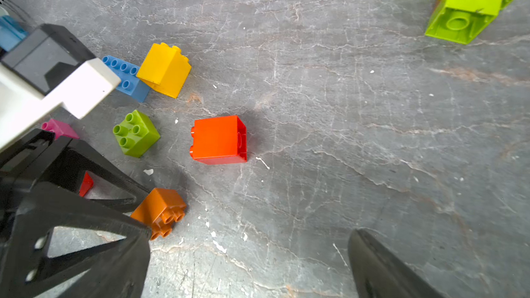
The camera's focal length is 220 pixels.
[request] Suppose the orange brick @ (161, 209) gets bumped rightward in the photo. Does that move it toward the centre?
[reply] yes
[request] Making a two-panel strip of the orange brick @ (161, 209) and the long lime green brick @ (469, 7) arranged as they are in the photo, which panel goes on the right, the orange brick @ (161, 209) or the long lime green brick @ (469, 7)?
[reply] the long lime green brick
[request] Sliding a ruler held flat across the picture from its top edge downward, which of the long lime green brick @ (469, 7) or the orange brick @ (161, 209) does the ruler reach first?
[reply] the long lime green brick
